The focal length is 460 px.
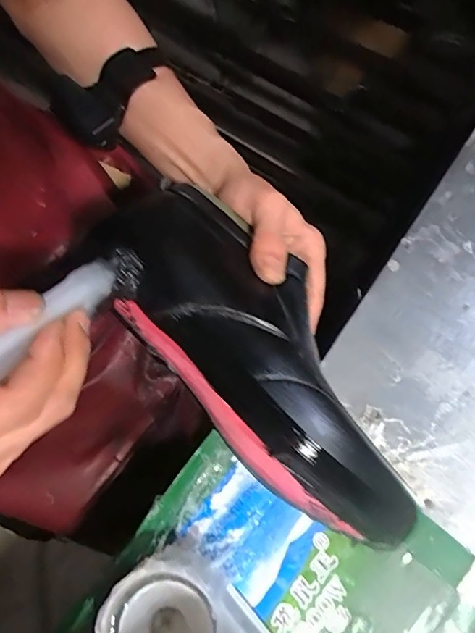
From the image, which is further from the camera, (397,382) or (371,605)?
(397,382)

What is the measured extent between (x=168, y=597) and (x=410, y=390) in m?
0.264

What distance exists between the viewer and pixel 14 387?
0.660ft

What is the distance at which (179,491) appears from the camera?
37.8 cm

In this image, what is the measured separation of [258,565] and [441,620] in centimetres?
14.4

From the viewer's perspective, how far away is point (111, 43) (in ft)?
1.332

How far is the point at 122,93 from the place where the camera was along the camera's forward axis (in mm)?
405

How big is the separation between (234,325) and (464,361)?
10.44 inches

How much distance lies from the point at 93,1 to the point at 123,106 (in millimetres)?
92

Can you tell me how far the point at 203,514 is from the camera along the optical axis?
1.267 feet

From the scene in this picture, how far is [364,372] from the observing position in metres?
0.429

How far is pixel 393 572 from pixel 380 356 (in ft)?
0.587

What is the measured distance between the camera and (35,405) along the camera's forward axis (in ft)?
0.669

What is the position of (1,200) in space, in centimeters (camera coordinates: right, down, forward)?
(-16.5, -8.1, 32.0)

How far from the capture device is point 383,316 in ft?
1.462

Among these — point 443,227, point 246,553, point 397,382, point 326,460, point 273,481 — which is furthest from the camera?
point 443,227

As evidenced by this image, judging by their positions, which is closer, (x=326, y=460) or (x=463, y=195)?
(x=326, y=460)

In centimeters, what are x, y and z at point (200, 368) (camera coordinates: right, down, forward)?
(-2.2, 3.1, 27.8)

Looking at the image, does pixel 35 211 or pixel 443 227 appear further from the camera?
pixel 443 227

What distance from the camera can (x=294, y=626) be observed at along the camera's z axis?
14.07 inches

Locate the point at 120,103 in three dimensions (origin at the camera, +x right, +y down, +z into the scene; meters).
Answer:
(-0.104, -0.188, 0.405)

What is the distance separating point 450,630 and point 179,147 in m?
0.445

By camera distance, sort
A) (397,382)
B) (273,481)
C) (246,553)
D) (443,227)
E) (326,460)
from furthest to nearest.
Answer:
(443,227)
(397,382)
(246,553)
(273,481)
(326,460)
